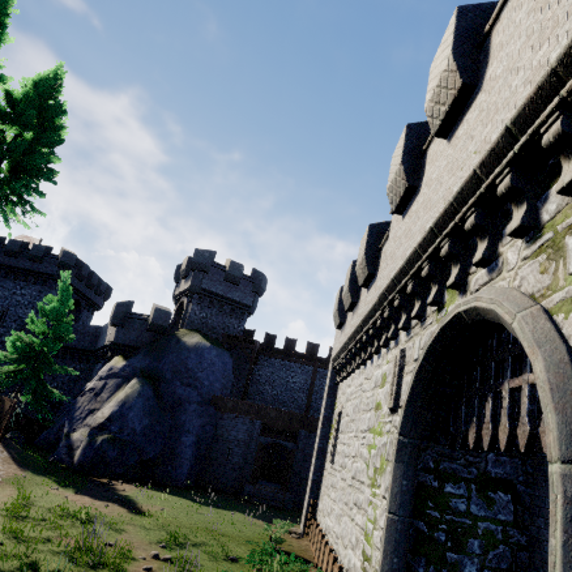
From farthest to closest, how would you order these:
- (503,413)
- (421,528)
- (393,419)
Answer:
1. (393,419)
2. (421,528)
3. (503,413)

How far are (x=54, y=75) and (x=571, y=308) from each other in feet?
91.5

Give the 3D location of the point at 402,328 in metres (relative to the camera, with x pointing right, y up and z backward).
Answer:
(2.83, -1.07, -10.07)

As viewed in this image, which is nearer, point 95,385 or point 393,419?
point 393,419

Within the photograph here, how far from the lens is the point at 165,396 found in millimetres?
27312

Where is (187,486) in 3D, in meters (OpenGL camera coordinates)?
(-6.04, -12.36, -24.83)

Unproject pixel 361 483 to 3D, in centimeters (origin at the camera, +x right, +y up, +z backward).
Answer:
(212, -562, -1144)

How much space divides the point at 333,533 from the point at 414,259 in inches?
400

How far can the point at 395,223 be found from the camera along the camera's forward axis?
12179 mm

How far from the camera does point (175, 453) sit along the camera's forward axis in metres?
25.1

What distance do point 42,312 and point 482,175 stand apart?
94.6 ft

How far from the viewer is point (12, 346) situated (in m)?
25.9

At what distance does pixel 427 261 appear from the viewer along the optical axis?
8.40 metres

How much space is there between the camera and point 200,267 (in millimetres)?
34203

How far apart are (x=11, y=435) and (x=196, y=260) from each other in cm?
1735

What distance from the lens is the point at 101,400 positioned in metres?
26.9

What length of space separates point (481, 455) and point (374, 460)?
317 cm

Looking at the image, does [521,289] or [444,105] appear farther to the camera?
[444,105]

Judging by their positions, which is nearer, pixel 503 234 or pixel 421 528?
pixel 503 234

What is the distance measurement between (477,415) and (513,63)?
5366 mm

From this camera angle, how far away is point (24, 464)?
19.6m

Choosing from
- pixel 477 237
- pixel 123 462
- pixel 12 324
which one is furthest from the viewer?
pixel 12 324

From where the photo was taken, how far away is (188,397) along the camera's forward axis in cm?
2758
